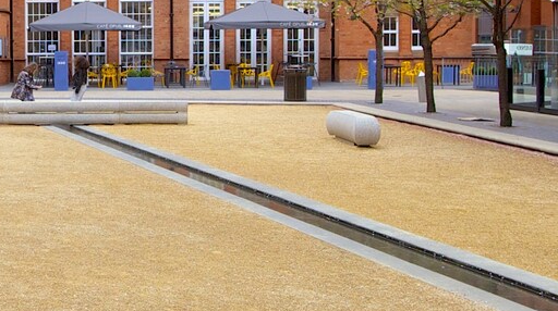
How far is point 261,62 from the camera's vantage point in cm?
5119

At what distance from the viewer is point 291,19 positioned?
41.3 meters

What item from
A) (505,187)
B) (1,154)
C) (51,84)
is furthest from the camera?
(51,84)

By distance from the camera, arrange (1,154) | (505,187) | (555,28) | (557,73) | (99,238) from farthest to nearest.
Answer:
1. (555,28)
2. (557,73)
3. (1,154)
4. (505,187)
5. (99,238)

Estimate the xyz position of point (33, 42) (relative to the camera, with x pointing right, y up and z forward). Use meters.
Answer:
(-10.91, 5.05, 51.37)

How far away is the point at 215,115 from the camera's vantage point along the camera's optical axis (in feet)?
93.5

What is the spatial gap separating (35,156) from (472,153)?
7.05 meters

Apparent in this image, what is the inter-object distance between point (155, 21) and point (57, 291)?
4379 cm

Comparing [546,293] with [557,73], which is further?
[557,73]

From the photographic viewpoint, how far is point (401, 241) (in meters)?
10.3

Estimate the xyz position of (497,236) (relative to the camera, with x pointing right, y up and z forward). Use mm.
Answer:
(2058, -769, 10610)

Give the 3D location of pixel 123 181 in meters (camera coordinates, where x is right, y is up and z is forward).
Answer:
(-2.00, -0.33, 14.94)

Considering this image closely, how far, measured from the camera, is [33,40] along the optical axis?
5140 centimetres

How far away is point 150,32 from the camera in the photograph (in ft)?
168

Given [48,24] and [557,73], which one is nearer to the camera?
[557,73]

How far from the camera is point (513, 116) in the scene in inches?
1081

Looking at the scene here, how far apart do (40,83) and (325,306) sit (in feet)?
137

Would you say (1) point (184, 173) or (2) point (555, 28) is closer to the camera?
(1) point (184, 173)

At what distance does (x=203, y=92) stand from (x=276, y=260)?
1265 inches

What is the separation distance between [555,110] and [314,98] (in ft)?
34.5

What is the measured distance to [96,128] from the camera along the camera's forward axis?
24401 millimetres

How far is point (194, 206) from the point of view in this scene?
41.4 ft

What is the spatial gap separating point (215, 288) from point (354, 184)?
6.66 m
